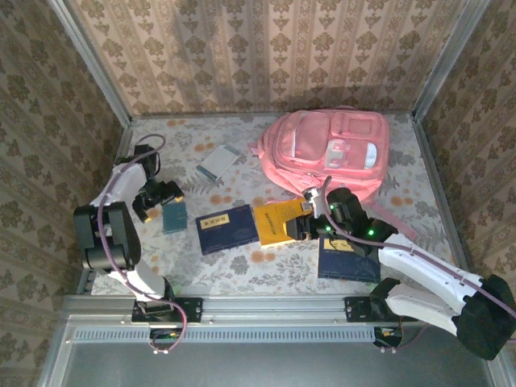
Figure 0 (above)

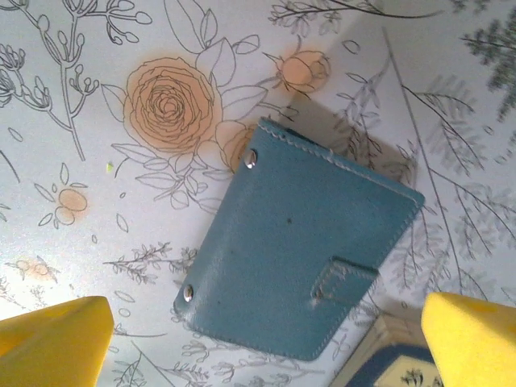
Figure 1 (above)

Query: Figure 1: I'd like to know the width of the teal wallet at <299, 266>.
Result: 7.9 cm
